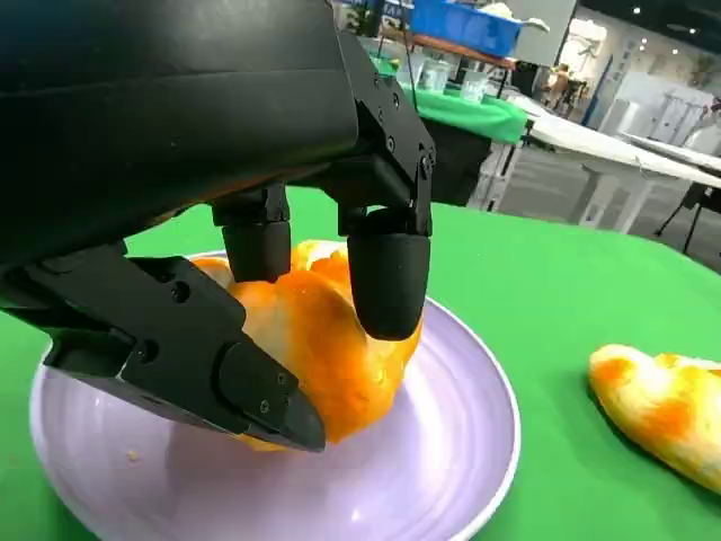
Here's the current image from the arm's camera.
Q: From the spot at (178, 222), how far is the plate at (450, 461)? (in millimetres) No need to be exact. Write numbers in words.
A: Two hundred sixty millimetres.
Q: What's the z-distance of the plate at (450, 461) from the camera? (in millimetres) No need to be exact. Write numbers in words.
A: One hundred eighty-seven millimetres.
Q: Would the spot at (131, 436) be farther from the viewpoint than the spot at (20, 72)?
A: Yes.
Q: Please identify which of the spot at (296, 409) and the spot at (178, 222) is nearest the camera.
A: The spot at (296, 409).
